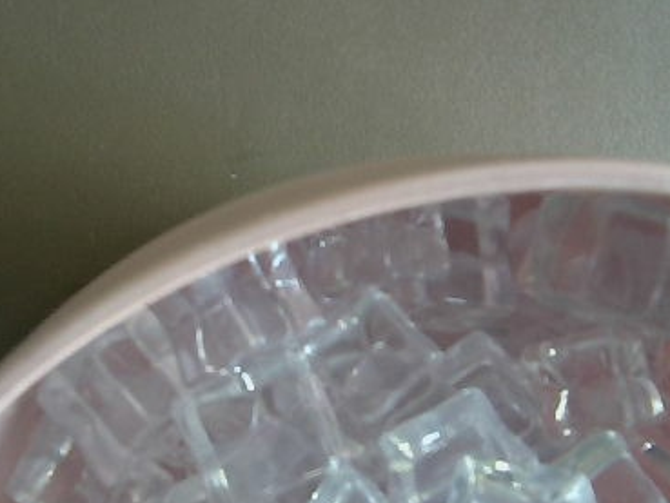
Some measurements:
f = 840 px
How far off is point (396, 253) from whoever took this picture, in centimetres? 15
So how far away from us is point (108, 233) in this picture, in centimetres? 19
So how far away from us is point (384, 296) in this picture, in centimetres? 15
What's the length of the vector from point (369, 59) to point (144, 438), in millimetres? 96
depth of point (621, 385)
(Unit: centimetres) 17
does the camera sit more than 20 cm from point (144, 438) no
